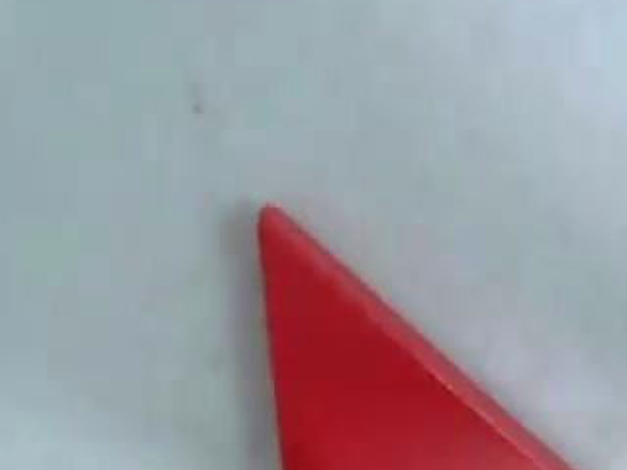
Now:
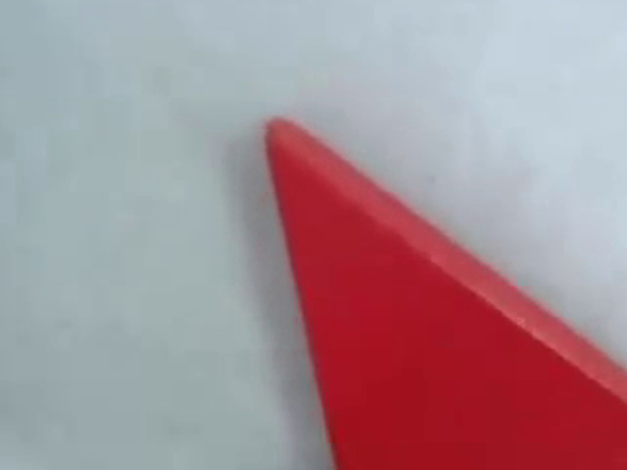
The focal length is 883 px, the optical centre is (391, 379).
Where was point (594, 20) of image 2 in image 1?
out of view
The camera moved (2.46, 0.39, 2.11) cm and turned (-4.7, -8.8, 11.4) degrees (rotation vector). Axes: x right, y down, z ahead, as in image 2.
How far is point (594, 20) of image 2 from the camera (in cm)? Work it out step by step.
Match in image 1: out of view, so can't triangulate
Depth by eye ~ 8.4 cm
